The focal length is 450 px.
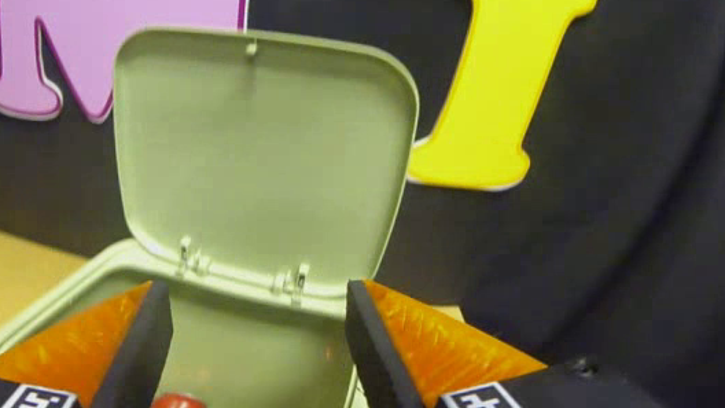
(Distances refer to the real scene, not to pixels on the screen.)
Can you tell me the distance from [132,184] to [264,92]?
14.0 centimetres

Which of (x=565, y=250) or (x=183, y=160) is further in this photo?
(x=565, y=250)

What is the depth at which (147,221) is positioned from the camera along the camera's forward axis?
0.310 metres

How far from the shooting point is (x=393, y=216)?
267 millimetres

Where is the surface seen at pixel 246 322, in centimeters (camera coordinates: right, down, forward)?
(-8.7, 11.2, 33.6)

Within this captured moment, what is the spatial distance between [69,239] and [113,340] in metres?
0.610

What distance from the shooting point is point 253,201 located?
0.279 meters

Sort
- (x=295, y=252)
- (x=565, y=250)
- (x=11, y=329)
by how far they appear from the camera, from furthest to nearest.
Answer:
(x=565, y=250) → (x=295, y=252) → (x=11, y=329)

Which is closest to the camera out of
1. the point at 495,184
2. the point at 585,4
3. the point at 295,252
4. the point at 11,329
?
the point at 11,329

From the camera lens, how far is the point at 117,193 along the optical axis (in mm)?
503

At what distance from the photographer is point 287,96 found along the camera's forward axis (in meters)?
0.234

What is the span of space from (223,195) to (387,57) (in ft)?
0.493

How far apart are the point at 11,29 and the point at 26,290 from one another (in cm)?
45.2

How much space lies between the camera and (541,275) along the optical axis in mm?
636

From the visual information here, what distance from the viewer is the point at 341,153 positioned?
24.9 centimetres

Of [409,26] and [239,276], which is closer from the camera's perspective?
[239,276]

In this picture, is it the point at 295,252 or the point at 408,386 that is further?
the point at 295,252

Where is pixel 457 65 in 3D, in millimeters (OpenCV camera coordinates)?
(100, -149, 409)

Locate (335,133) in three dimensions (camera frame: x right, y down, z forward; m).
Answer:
(-0.015, -0.044, 0.243)

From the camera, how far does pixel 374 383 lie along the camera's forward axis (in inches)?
4.58

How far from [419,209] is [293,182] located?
0.287m

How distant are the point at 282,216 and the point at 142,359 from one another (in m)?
0.182

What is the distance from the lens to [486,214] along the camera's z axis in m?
0.544
